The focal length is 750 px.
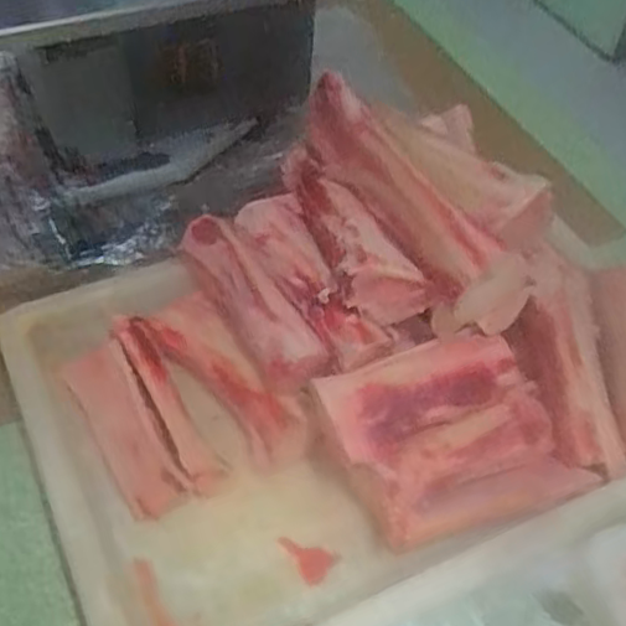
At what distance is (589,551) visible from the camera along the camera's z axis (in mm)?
595

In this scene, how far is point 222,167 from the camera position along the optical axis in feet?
3.31

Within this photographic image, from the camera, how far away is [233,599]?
0.62 m

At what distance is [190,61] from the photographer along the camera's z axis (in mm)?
926

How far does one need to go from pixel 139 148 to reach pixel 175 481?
45.9 cm

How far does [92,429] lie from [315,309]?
0.25m

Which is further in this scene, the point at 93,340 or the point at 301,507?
the point at 93,340

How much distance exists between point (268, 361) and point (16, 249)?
0.38 meters

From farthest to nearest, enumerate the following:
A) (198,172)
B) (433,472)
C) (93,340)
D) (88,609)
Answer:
(198,172) > (93,340) > (433,472) > (88,609)

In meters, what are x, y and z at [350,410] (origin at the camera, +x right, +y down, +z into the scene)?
(0.031, 0.082, 0.629)

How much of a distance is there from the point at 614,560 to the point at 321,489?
252 millimetres

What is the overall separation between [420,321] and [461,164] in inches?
7.16

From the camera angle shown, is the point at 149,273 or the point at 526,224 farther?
the point at 149,273

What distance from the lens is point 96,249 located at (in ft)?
2.78

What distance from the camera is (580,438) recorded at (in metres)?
0.66

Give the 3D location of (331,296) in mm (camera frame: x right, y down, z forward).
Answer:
(16, -14, 671)

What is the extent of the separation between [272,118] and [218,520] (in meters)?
0.57

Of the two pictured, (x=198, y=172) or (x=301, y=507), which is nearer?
(x=301, y=507)

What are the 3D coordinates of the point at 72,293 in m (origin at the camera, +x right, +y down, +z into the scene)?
(-0.243, -0.020, 0.758)

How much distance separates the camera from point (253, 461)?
696 mm

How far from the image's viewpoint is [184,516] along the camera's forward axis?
663mm

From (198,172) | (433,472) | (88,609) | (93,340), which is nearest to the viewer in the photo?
(88,609)

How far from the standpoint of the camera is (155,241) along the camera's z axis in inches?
33.75
